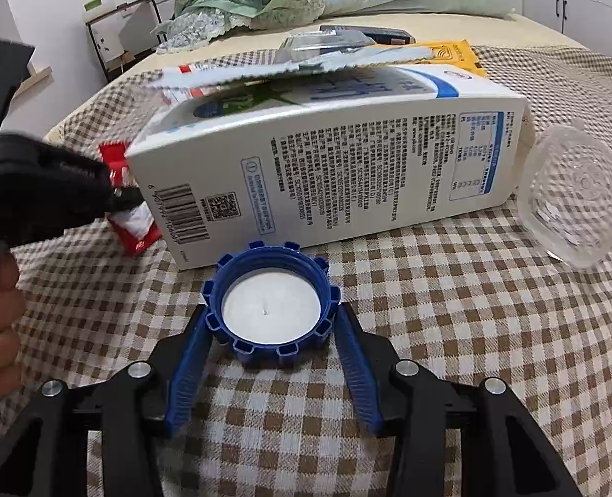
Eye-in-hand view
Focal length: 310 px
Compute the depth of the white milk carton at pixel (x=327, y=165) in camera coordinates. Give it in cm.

11.9 centimeters

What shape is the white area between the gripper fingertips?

Round, like a disc

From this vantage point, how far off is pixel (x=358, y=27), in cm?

32.2 centimeters

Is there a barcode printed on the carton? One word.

Yes

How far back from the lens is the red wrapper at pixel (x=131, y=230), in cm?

16.0 centimeters

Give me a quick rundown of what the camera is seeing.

A gripper with two black and blue fingers is at a blue ring-shaped part with a white center, over a checkered cloth. Behind it a white printed carton lies on its side, with a red wrapper to the left and a clear plastic container to the right. Another black device and part of a hand show at the left edge.

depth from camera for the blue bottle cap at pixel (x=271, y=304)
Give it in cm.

12.1 centimeters

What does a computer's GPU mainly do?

Graphics and parallel computation

